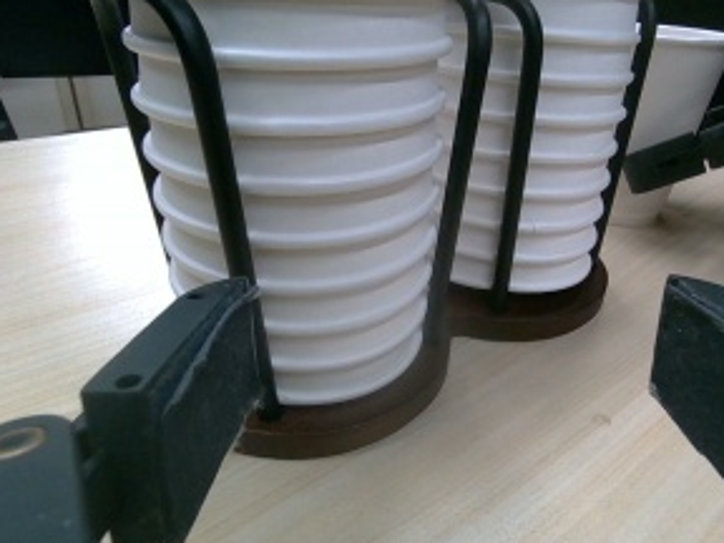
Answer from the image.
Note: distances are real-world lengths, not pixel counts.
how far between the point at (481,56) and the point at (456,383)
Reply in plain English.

distance from the point at (481,56) to the point at (456,383) is roughly 4.4 in

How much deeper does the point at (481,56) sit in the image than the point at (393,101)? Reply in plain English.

The depth gap between the point at (393,101) and the farther point at (481,56) is 0.8 in.

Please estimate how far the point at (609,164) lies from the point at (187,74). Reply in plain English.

The Euclidean distance from the point at (609,164) to the point at (187,74) measures 7.0 in.

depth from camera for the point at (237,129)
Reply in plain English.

The image puts the point at (237,129) at a depth of 5.0 in.

